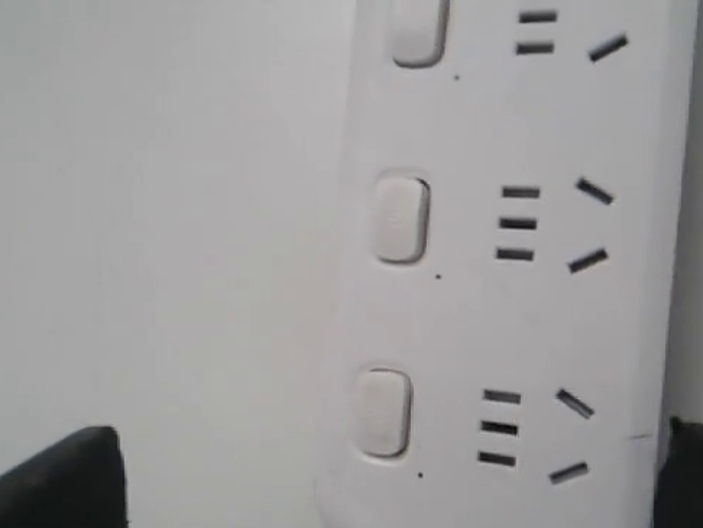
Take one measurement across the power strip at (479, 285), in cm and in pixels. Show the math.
Actual span ≈ 6.5 cm
Edge pixels: (342, 273), (669, 303)
Span in pixels = √((669 − 342)² + (303 − 273)²) = 328 px
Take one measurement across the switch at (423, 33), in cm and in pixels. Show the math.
Actual span ≈ 1.1 cm
Edge pixels: (392, 33), (444, 33)
Span in pixels = 444 − 392 = 52 px
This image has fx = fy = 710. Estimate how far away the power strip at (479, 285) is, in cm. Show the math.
Distance from the camera = focal length × actual span / span in pixels = 710 × 6.5 / 328 = 14.1 cm
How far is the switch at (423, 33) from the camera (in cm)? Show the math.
Distance from the camera = focal length × actual span / span in pixels = 710 × 1.1 / 52 = 15.0 cm
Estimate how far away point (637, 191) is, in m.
0.134
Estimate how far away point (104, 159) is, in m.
0.210
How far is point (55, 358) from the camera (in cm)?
21.3
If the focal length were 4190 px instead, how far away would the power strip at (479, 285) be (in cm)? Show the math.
Distance from the camera = focal length × actual span / span in pixels = 4190 × 6.5 / 328 = 83.0 cm
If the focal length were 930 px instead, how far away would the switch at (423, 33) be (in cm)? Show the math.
Distance from the camera = focal length × actual span / span in pixels = 930 × 1.1 / 52 = 19.7 cm
